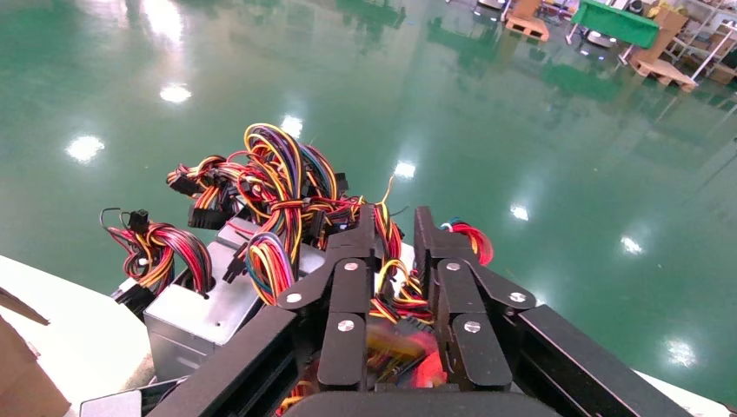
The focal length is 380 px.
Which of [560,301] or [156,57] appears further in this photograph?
[156,57]

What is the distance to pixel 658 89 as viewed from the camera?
331.3 cm

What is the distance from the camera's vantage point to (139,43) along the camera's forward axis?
236.1 cm

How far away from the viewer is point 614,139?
256.4 centimetres

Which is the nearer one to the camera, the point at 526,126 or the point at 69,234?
the point at 69,234

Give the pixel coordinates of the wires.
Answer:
(278, 201)

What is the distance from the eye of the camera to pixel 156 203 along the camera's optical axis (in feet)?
5.001

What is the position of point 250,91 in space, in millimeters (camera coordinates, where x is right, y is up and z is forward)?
(-707, 712, 2220)

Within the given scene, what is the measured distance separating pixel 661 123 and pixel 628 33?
1.309 meters

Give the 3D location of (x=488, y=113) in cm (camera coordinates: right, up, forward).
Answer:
(78.3, 66.2, 251.6)

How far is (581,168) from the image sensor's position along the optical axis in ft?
7.370

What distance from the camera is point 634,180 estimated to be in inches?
88.49

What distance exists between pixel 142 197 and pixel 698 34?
16.389ft

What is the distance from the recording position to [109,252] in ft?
4.399

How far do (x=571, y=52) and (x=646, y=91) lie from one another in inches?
30.32

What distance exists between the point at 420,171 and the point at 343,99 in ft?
2.465

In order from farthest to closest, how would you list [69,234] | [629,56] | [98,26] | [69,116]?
[629,56] → [98,26] → [69,116] → [69,234]

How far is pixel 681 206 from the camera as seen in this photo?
2.140m
